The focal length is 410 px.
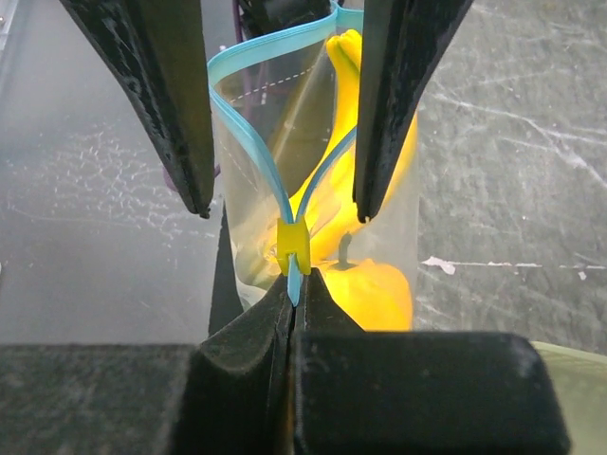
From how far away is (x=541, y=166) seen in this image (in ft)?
1.387

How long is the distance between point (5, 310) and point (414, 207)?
0.492 metres

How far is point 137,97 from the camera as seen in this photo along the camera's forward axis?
86 mm

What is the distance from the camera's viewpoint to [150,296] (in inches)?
18.31

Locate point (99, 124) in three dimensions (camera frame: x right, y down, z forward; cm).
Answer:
(-26.9, -13.6, 54.8)

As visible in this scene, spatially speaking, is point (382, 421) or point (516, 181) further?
point (516, 181)

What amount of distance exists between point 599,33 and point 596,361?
14.27 inches

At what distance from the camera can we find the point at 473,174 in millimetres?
434

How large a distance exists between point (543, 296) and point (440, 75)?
27.0 cm

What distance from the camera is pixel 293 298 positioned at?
0.359 feet

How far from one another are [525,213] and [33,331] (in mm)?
560

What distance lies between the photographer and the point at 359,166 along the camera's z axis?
10.5 cm

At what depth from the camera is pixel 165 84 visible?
0.084 metres

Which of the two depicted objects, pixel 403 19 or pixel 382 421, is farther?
pixel 403 19

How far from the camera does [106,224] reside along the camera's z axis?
503mm

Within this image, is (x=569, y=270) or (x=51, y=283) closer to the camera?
(x=569, y=270)

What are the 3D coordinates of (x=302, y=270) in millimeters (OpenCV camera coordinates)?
(0, 13, 124)

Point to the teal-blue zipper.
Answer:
(250, 143)
